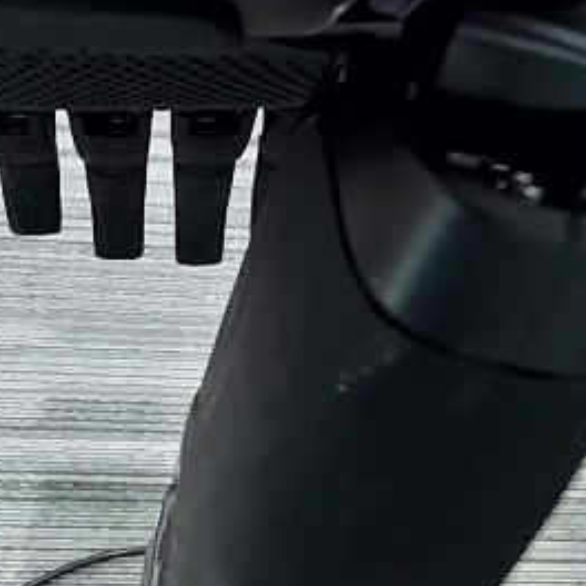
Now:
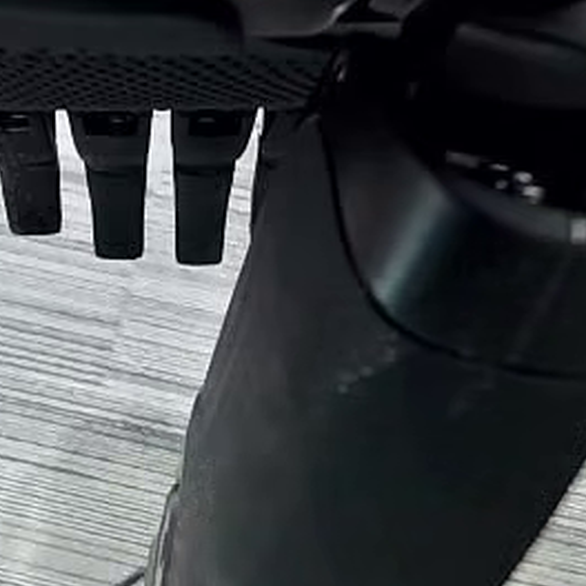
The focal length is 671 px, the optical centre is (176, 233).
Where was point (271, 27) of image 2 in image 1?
on the gripper
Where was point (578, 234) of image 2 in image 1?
on the gripper
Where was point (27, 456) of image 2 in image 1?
out of view
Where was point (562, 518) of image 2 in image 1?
hidden
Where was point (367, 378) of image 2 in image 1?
on the gripper
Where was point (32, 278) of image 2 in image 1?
out of view
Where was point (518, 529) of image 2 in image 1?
on the gripper
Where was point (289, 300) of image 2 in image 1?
on the gripper
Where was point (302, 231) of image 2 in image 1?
on the gripper
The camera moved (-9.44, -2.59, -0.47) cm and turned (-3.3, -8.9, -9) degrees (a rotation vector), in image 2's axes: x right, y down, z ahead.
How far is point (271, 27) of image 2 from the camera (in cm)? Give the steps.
Same point in image 1: it moves with the camera, so can't triangulate
Depth by eye ≈ 6.2 cm
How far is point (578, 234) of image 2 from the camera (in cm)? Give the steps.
Same point in image 1: it moves with the camera, so can't triangulate
Depth by eye ≈ 5.3 cm
